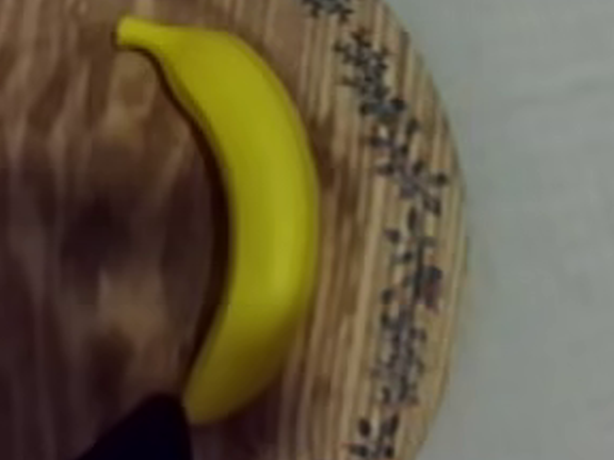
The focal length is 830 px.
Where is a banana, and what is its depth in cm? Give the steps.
Pixel: (231, 94)
Edge pixels: (202, 27), (267, 383)
Span in the image = √((267 − 202)² + (383 − 27)²) = 362 px
Actual span ≈ 13.8 cm
Distance = focal length × actual span ÷ span in the image = 830 × 13.8 ÷ 362 = 31.6 cm
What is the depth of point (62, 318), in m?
0.296
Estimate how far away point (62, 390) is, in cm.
29.2
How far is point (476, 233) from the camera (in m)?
0.345
